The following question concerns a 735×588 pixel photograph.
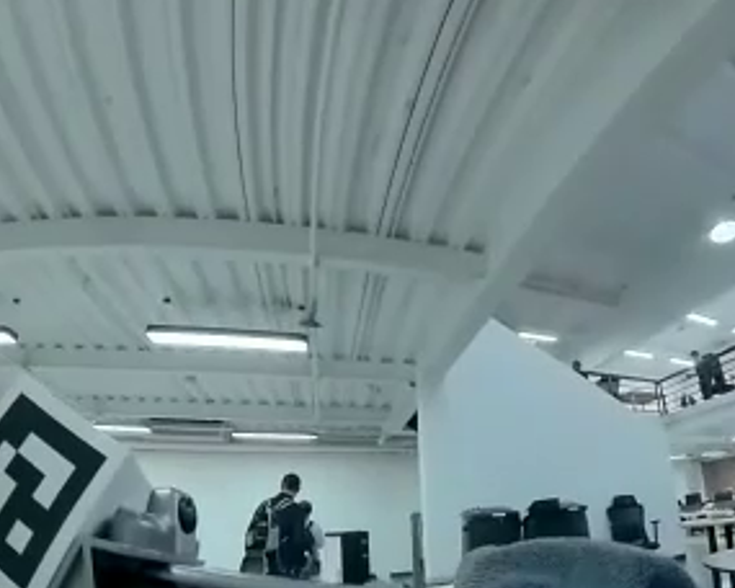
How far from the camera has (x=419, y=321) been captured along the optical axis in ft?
11.014

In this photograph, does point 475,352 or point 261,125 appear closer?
point 261,125

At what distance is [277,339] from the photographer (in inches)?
117.25

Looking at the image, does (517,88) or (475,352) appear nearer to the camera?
(517,88)

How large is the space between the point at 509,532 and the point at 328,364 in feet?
7.921

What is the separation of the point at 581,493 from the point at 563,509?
105.7 centimetres

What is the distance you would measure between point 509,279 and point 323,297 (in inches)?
55.83

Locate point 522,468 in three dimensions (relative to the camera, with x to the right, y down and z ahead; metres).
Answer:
(1.604, 1.838, 3.668)

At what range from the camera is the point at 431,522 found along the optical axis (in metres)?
3.148

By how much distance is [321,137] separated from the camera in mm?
1895

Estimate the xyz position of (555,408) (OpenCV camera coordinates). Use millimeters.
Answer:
(2235, 1320, 4195)

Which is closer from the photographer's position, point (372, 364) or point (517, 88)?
point (517, 88)

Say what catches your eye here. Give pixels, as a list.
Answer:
- cloth (555, 584)

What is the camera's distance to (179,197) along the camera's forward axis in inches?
88.48

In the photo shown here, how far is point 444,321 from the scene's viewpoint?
10.085 feet

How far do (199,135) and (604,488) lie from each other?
509.5 cm

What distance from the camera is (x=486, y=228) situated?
2.321m

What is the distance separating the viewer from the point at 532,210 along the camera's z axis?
184.5cm
